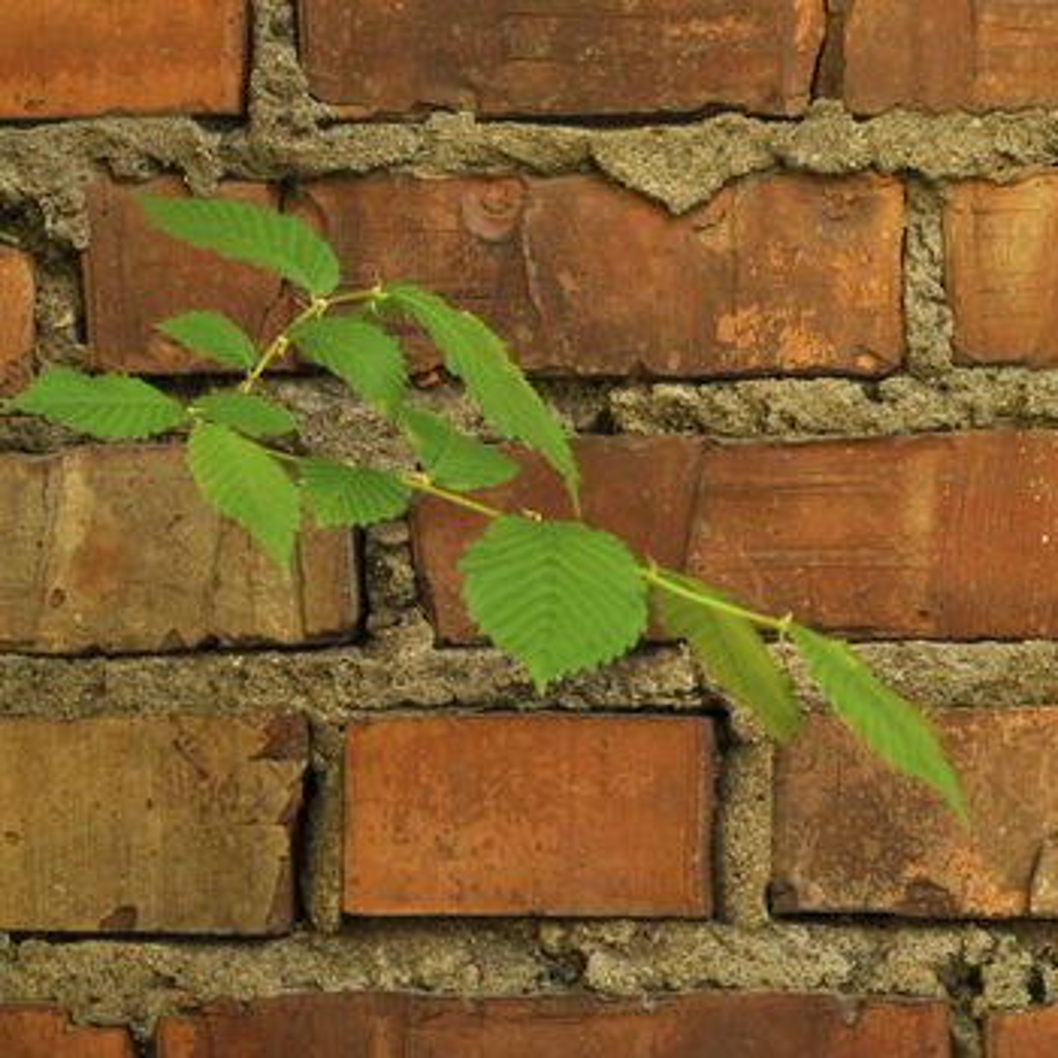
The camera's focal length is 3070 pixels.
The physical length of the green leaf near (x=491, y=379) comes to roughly seventy-nine millimetres.
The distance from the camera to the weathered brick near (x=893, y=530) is one thousand thirty-seven millimetres.
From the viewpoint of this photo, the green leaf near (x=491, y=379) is eight hundred fifty-nine millimetres away.
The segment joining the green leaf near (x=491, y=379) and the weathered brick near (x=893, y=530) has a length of two hundred eighteen millimetres.
